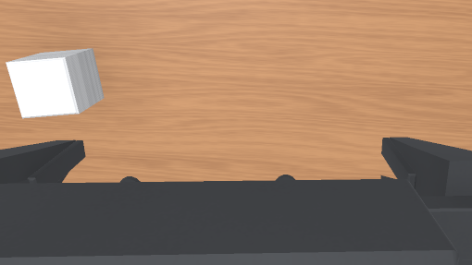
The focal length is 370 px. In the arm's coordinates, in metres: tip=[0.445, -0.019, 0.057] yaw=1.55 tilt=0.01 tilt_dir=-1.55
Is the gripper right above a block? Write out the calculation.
Block: at (55, 82)
Where the gripper would land: (253, 83)
Gap right in the picture ≈ -0.098 m
Gap up in the picture ≈ 0.008 m
Picture right, in the arm's axes = (cos(yaw), sin(yaw)) = (cos(1.55), sin(1.55)) = (0.021, 1.000)
Picture up, in the arm's axes = (-sin(yaw), cos(yaw)) = (-1.000, 0.021)
Move = gap right * picture right + gap up * picture up = -0.098 * (0.021, 1.000) + 0.008 * (-1.000, 0.021) = (-0.010, -0.098) m
New position = tip + move = (0.445, -0.019) + (-0.010, -0.098) = (0.435, -0.117) m
Length of the move = sqrt((-0.010)^2 + (-0.098)^2) = 0.099 m
Lined up (within 0.02 m)? 0.099 >= 0.02, so no
